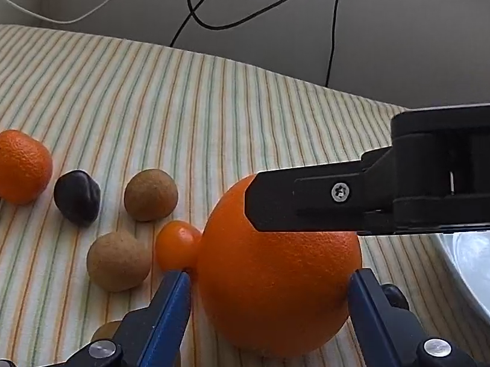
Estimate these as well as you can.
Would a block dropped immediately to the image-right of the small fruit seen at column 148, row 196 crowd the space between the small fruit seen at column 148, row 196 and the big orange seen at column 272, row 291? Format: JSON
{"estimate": "yes"}
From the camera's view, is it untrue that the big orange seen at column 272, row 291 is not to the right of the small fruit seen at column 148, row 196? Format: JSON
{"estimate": "yes"}
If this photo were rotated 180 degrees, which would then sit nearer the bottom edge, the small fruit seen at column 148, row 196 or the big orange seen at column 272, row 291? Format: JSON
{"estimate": "the small fruit"}
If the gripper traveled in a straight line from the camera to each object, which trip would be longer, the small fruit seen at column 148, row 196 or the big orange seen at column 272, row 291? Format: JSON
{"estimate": "the small fruit"}
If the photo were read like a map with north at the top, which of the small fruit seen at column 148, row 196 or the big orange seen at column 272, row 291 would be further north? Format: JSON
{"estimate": "the small fruit"}
